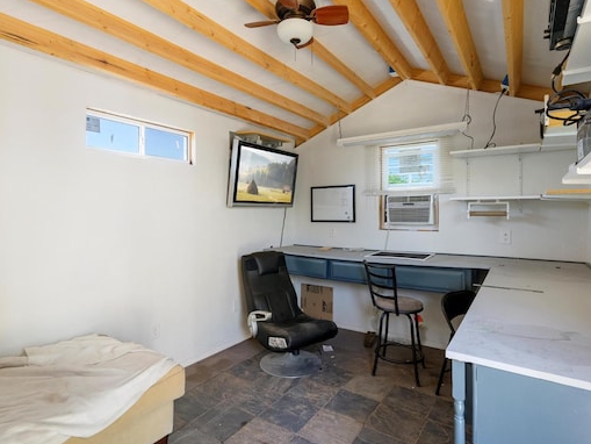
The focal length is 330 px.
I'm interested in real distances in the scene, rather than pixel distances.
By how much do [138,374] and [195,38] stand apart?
213cm

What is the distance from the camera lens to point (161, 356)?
1991 mm

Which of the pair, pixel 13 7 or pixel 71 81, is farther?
pixel 71 81

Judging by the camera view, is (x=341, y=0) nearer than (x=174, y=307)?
Yes

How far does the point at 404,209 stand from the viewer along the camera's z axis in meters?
3.60

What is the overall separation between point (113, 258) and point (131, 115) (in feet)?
3.64

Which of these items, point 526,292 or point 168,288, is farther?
point 168,288

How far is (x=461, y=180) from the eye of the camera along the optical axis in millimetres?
3260

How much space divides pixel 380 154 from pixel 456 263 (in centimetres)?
149

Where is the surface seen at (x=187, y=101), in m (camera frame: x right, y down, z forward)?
(-0.96, -1.07, 2.88)

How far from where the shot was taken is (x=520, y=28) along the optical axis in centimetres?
201

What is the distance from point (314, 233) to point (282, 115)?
4.95 ft

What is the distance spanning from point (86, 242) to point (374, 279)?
235cm

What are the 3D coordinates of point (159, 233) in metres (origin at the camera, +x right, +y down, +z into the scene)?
(-1.16, 0.09, 2.76)

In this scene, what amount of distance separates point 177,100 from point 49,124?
1044 millimetres

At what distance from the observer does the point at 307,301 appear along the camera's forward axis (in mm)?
4161

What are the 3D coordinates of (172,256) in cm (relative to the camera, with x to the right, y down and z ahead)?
(-108, 30, 286)

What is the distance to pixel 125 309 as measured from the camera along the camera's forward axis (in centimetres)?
252

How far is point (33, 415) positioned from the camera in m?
1.39

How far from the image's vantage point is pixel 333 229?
13.4 feet

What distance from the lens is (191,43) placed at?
88.7 inches

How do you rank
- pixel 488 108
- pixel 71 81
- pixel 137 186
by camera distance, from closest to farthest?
1. pixel 71 81
2. pixel 137 186
3. pixel 488 108

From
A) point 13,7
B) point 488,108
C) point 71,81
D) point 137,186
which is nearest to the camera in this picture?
point 13,7
